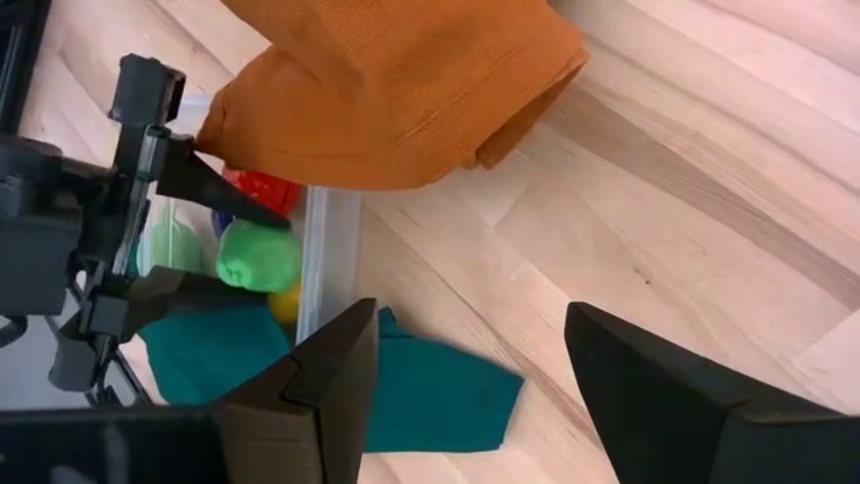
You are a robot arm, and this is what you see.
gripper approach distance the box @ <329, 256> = 15.1 cm
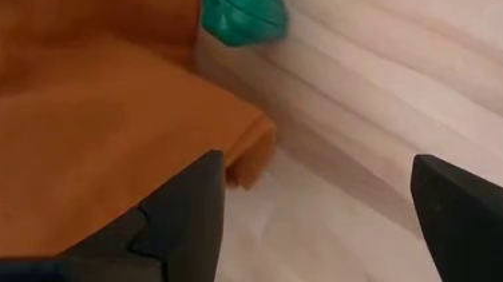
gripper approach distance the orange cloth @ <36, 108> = 6.8 cm
